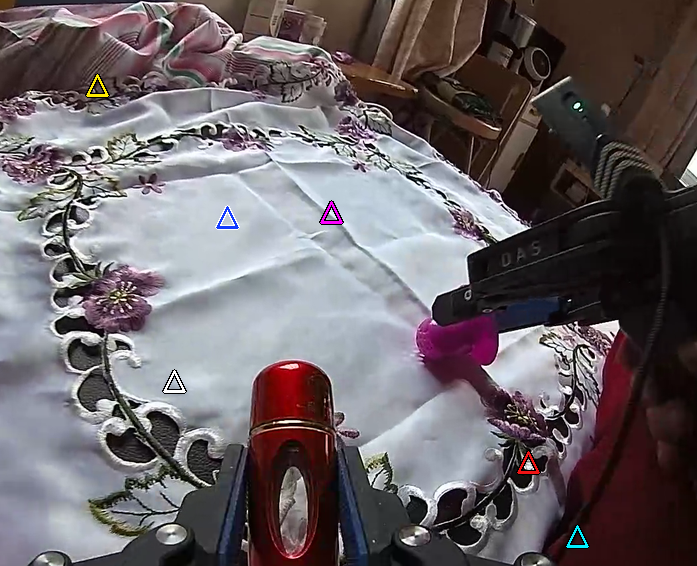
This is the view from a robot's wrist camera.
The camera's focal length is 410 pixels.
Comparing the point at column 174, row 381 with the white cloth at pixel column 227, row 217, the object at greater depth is the white cloth at pixel column 227, row 217.
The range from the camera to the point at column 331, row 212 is 38.2 cm.
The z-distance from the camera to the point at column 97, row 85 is 43.0 cm.
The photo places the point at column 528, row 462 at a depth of 23.0 cm.
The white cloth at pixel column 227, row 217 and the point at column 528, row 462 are 28.9 cm apart.
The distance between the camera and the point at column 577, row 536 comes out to 17.4 cm.
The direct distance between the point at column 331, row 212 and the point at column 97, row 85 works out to 37.9 cm.
